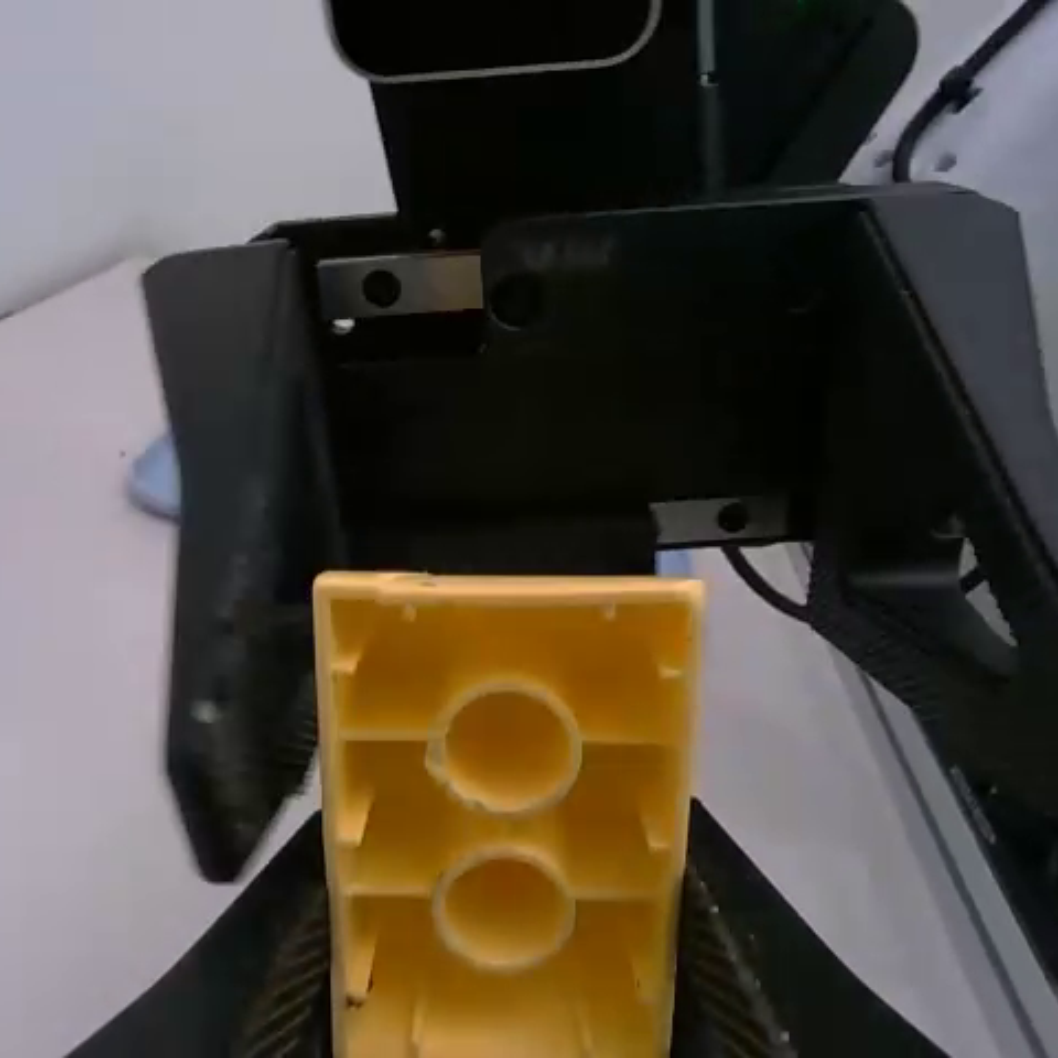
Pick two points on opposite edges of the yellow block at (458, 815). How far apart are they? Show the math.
Actual span ≈ 3.2 cm
Edge pixels: (325, 815), (686, 815)
Span in pixels = 686 - 325 = 361 px
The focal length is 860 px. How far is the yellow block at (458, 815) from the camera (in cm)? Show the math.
Depth = focal length * actual span / span in pixels = 860 * 3.2 / 361 = 7.6 cm
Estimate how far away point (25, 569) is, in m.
0.442
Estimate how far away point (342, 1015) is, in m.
0.078
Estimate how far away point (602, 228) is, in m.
0.118
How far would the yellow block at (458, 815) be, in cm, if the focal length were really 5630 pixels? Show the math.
Depth = focal length * actual span / span in pixels = 5630 * 3.2 / 361 = 49.9 cm
